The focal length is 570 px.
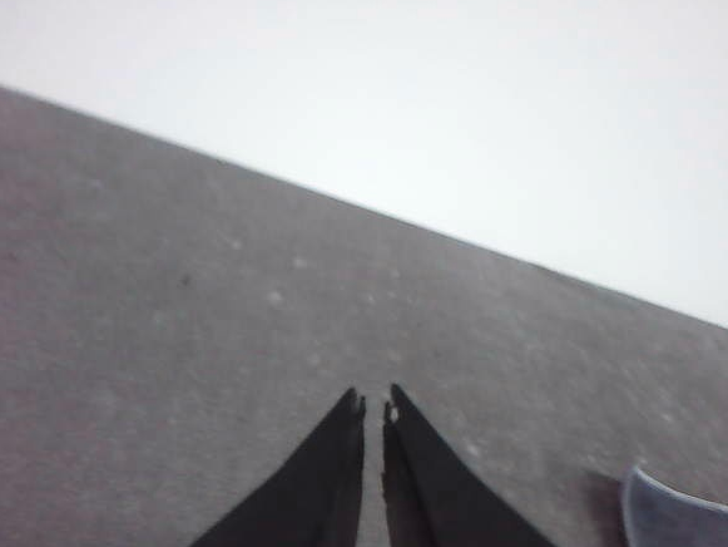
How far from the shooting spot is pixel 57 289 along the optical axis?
428 millimetres

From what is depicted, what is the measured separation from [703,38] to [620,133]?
0.14m

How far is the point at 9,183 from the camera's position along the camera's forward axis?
516 millimetres

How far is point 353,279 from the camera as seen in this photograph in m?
0.60

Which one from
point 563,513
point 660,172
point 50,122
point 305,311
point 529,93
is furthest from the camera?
point 660,172

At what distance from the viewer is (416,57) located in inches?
26.27

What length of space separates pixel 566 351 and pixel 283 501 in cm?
61.2

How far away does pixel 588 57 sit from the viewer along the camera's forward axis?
0.67m

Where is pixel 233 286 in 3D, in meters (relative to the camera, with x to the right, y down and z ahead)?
(-0.117, 0.012, 0.512)

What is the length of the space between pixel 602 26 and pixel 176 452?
629 millimetres

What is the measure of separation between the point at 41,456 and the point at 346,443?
288mm

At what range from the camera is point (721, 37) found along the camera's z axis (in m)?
0.66

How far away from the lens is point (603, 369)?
2.090ft

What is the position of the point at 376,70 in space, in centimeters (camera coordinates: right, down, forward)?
(1.5, -24.0, 67.4)

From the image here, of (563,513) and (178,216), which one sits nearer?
(563,513)

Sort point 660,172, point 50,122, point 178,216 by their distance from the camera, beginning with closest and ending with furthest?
point 178,216 → point 50,122 → point 660,172

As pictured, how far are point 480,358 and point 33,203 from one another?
0.43 metres

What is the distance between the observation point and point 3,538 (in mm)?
275

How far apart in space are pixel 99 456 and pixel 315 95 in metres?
0.49

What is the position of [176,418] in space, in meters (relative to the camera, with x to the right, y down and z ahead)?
(-0.121, 0.093, 0.370)

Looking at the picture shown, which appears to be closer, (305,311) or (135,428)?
(135,428)

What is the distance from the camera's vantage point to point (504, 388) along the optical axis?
53.5cm

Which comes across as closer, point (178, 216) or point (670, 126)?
point (178, 216)
